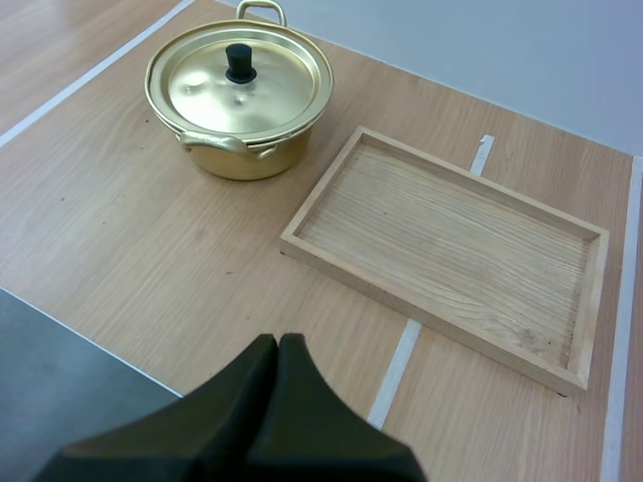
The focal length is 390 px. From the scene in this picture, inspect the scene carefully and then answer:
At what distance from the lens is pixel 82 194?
1.204 ft

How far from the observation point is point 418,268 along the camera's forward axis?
1.121 ft

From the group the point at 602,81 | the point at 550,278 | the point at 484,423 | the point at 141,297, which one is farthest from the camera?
the point at 602,81

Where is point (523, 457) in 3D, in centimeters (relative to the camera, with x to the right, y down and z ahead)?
(14.4, 15.4, 27.8)

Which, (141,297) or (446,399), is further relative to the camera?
(141,297)

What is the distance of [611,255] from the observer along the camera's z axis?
1.219 feet

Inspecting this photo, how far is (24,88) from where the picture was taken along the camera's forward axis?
1.419ft

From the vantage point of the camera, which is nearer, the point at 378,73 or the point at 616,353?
the point at 616,353

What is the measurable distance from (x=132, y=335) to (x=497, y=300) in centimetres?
30.1

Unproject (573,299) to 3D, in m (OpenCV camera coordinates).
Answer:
(0.217, 0.048, 0.336)

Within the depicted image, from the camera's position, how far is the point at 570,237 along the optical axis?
36.8cm

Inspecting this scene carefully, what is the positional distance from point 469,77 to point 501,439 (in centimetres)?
39.2

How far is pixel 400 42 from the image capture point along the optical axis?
0.471 meters

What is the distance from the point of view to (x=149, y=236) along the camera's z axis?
1.146 ft

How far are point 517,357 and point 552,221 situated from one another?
15.0 centimetres

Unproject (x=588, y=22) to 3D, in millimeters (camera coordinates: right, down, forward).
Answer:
(254, -214, 372)

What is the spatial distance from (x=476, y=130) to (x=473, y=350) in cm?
26.2

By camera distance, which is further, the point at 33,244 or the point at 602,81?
the point at 602,81

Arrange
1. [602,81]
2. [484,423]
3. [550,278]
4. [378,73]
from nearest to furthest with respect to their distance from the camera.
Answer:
[484,423], [550,278], [602,81], [378,73]

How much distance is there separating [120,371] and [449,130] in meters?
0.404

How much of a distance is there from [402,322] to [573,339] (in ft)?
0.455

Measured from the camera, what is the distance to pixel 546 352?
31.0 cm

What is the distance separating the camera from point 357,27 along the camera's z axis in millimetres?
484
